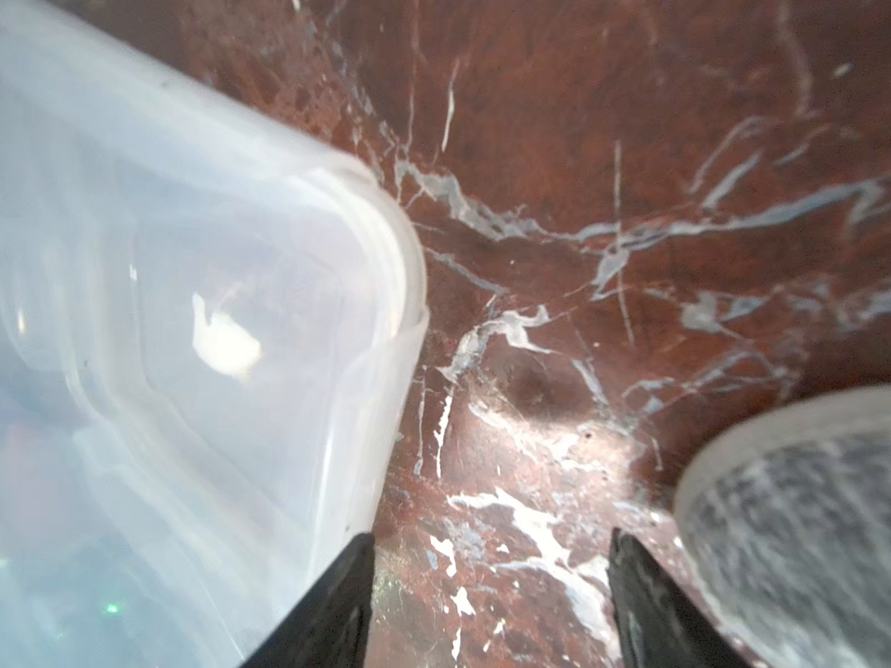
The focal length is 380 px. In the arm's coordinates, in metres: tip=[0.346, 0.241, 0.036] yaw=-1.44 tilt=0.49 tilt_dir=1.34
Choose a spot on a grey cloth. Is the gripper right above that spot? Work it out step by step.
Grey cloth: pixel (857, 511)
Where the gripper would land: (534, 480)
Error right in the picture ≈ 0.067 m
Error up in the picture ≈ 0.028 m, after correcting for the viewing angle (in raw pixels, the point is below the landing spot)
Picture right, in the arm's axes = (cos(yaw), sin(yaw)) = (cos(-1.44), sin(-1.44)) = (0.130, -0.991)
Picture up, in the arm's axes = (-sin(yaw), cos(yaw)) = (0.991, 0.130)
Move = error right × picture right + error up × picture up = 0.067 × (0.130, -0.991) + 0.028 × (0.991, 0.130) = (0.036, -0.063) m
New position = tip + move = (0.346, 0.241) + (0.036, -0.063) = (0.382, 0.178) m
Distance to move = √(0.036² + (-0.063)²) = 0.073 m
Lined up (within 0.02 m)? 0.073 ≥ 0.02, so no
